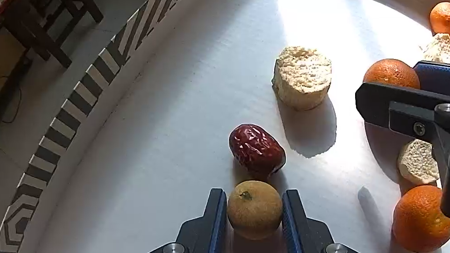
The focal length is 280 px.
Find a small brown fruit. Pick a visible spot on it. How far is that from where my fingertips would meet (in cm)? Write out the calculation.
Where the fingertips would meet: at (251, 205), depth ~ 13.1 cm
Small brown fruit: at (254, 203), depth ~ 10.9 cm
Ahead = object depth - fingertip depth = 10.9 - 13.1 = -2.2 cm
Right of the fingertips ~ 0.1 cm
Down from the fingertips ~ -0.6 cm
Distance = sqrt(ahead**2 + right**2 + down**2) = sqrt((-2.2)**2 + 0.1**2 + (-0.6)**2) = 2.3 cm
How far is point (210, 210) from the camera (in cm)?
10.2
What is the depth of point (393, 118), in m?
0.095
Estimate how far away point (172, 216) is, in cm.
12.8
